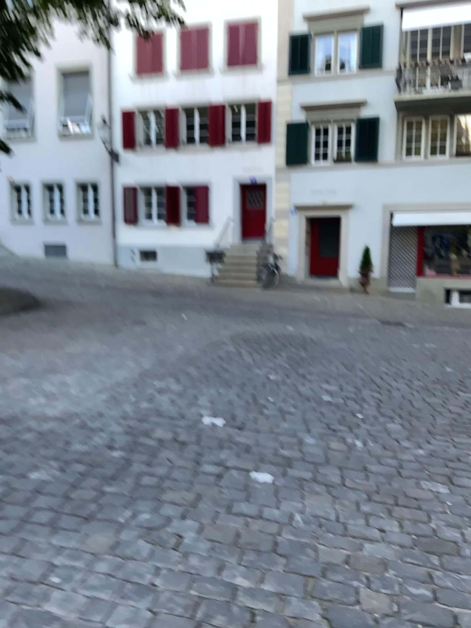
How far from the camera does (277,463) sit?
3.09 meters

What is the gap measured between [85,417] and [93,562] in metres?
1.71

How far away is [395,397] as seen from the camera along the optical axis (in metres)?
4.68

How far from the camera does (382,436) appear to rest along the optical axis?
366 cm

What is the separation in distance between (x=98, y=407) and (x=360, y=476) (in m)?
1.96

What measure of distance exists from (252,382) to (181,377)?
2.19ft

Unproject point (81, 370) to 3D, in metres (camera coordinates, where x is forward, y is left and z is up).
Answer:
(4.89, 1.43, -0.59)

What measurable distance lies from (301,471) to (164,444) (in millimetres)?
871

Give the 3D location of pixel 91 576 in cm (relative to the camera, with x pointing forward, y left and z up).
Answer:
(196, 53, -100)

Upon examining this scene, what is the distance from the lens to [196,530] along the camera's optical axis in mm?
2318

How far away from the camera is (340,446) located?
135 inches

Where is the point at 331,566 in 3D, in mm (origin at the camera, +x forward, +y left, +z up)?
(2129, -390, -1048)

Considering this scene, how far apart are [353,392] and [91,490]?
281cm

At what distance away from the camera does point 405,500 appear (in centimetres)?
274

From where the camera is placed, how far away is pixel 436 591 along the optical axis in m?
2.01

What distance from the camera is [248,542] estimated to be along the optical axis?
2.25 meters

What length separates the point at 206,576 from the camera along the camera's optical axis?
6.58 ft
